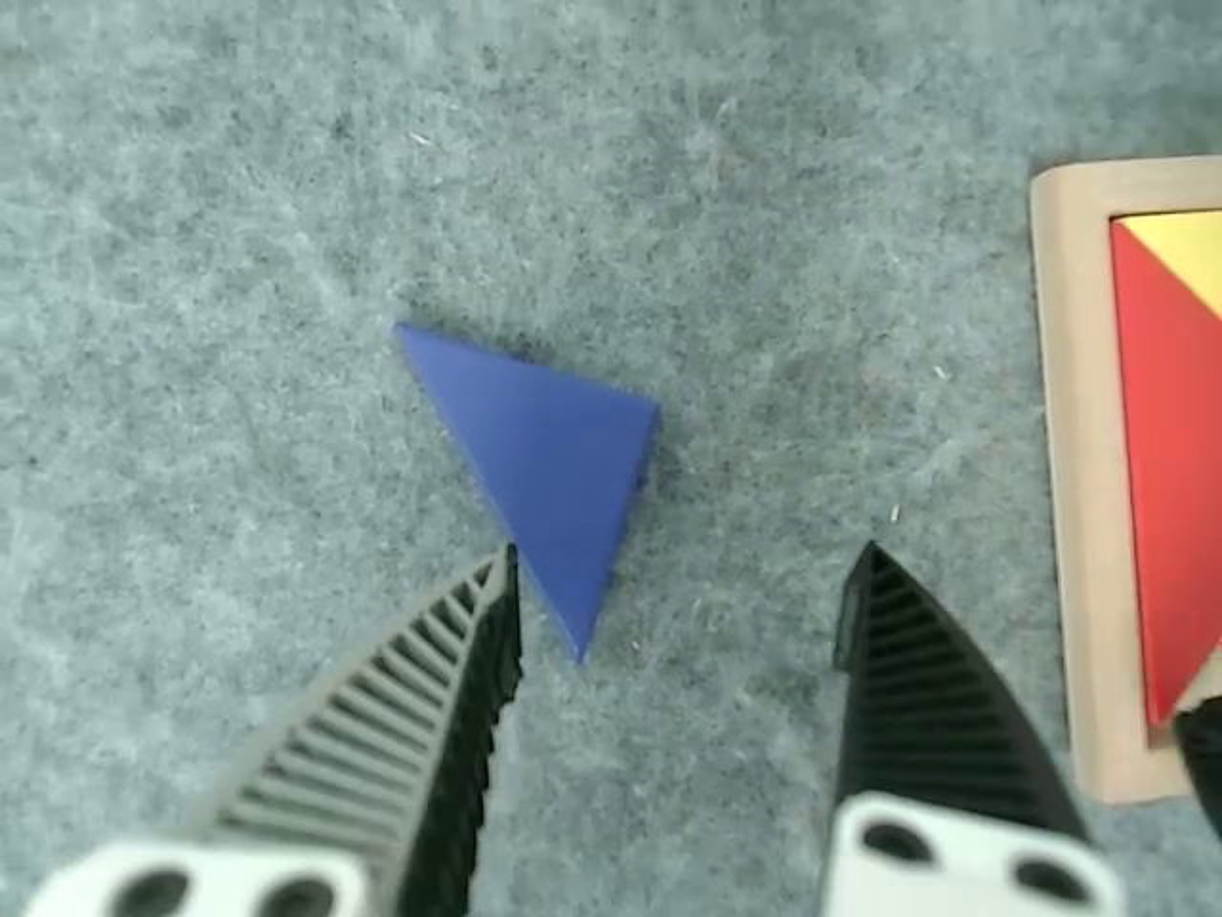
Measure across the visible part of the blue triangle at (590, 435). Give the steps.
True size: about 3.3 cm
Endpoints: (486, 494), (653, 401)
Size in the image = sqrt((653 - 486)^2 + (494 - 401)^2) = 191 px
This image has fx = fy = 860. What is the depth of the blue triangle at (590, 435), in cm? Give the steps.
Depth = focal length * true size / size in the image = 860 * 3.3 / 191 = 14.9 cm
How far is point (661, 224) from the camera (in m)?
0.162
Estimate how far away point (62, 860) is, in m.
0.149
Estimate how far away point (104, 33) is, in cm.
15.0
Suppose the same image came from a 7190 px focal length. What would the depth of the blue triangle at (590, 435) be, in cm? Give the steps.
Depth = focal length * true size / size in the image = 7190 * 3.3 / 191 = 124.2 cm
